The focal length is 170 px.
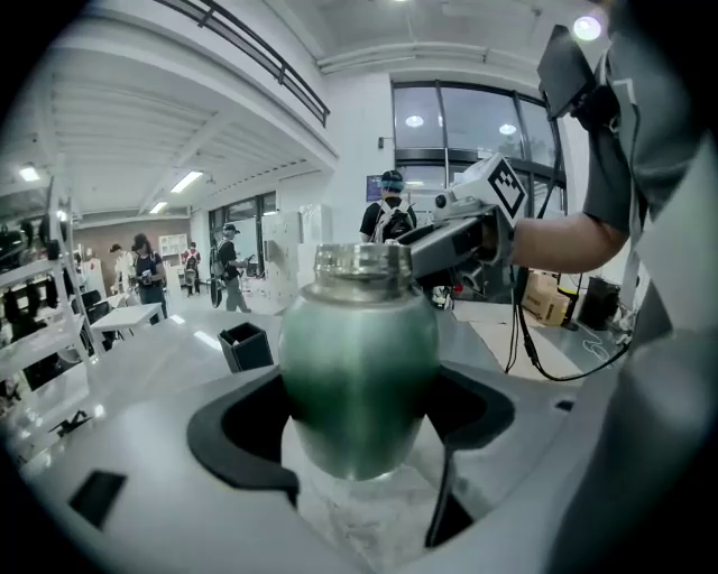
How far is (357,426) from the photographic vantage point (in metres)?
0.092

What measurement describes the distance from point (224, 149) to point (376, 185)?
259.1 centimetres

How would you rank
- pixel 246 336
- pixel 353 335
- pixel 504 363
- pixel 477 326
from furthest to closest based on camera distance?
pixel 477 326, pixel 504 363, pixel 246 336, pixel 353 335

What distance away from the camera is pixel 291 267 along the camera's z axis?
2996 millimetres

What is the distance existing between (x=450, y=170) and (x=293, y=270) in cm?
336.2

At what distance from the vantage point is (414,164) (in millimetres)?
2570

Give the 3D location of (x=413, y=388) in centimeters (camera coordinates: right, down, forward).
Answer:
(3.6, 6.6, 9.4)

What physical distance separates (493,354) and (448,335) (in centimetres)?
54.7

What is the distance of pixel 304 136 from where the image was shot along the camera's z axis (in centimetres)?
179.7

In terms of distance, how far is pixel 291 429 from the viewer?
23.4cm

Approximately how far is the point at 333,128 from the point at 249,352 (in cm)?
385.5

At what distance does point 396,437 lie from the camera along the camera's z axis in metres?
0.095

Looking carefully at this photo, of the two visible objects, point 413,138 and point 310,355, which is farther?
point 413,138

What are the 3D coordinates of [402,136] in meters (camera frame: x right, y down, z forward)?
(0.827, -2.716, 2.456)

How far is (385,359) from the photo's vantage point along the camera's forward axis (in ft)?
0.292

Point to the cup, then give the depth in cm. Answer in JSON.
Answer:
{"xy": [356, 369], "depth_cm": 8.8}

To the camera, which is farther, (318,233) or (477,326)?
(318,233)

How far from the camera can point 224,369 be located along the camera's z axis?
0.355 meters
